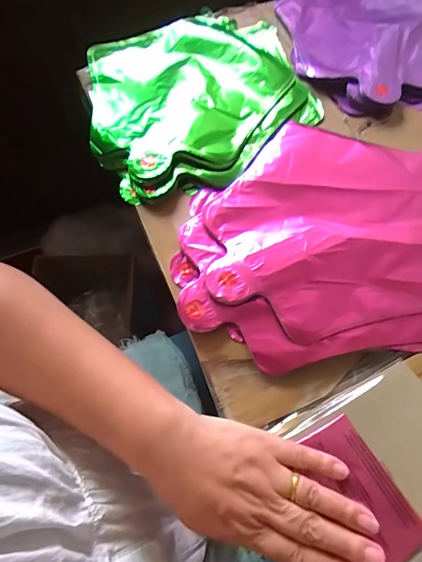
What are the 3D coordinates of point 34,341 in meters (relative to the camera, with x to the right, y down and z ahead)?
(-0.123, 0.042, 0.258)

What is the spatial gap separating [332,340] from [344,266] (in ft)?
0.225

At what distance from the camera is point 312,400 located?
0.294m

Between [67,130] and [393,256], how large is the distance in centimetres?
61.9

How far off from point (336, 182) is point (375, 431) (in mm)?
232

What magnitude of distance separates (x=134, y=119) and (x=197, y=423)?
335mm

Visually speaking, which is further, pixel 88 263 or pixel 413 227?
pixel 88 263

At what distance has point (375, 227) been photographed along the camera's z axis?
33.9cm

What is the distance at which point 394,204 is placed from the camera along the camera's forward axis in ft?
1.146

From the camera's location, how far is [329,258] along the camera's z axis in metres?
0.327

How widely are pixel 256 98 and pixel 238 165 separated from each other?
0.331 feet

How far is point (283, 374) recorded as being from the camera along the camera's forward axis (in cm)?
30.2

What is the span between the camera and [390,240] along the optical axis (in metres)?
0.333

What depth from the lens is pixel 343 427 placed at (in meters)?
0.276

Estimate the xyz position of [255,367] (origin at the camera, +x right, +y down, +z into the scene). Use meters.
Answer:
(0.038, 0.073, 0.306)

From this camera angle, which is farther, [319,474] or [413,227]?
[413,227]

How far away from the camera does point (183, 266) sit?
0.345m

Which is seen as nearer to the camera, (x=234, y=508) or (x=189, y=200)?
(x=234, y=508)

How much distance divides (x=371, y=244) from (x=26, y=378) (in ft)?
1.005

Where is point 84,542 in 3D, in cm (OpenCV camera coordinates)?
(-7.7, 16.1, 22.2)

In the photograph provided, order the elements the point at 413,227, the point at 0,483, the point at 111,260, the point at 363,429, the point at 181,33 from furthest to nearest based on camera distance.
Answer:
1. the point at 111,260
2. the point at 181,33
3. the point at 413,227
4. the point at 363,429
5. the point at 0,483

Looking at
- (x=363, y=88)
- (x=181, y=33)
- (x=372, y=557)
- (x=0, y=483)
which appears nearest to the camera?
(x=0, y=483)

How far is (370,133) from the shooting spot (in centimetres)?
40.8
